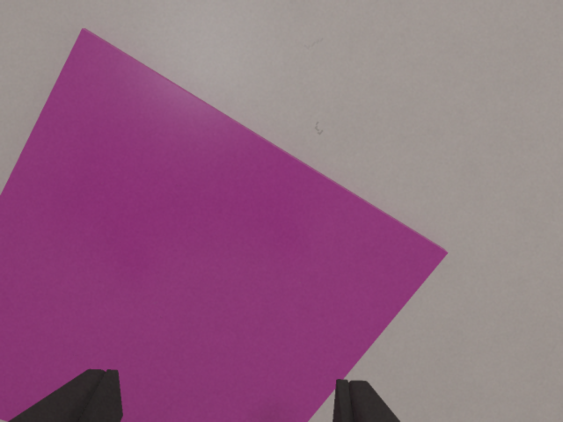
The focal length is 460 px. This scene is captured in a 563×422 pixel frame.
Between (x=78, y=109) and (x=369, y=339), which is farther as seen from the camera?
(x=369, y=339)

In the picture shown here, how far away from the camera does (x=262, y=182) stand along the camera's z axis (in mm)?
101

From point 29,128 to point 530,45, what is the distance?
106mm

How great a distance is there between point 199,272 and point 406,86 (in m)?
0.06

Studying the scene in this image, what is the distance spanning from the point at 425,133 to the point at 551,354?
84 millimetres

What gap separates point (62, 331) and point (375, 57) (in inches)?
3.68

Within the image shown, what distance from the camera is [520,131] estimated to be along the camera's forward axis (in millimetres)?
108

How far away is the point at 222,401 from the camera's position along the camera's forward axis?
12.4 cm

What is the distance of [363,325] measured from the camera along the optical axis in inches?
4.75

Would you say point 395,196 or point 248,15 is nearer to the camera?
point 248,15

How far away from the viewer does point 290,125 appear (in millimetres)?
99

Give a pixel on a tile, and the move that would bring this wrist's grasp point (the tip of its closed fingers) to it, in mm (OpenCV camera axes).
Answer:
(185,256), offset (-12, -25, 17)

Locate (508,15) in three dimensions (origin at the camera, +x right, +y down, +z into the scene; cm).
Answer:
(4.7, -4.1, 9.7)

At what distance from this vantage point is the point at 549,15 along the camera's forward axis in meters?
0.10

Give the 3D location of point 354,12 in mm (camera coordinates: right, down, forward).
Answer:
(15, -39, 92)

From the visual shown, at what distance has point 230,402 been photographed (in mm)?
124

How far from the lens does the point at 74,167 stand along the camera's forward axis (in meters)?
0.09
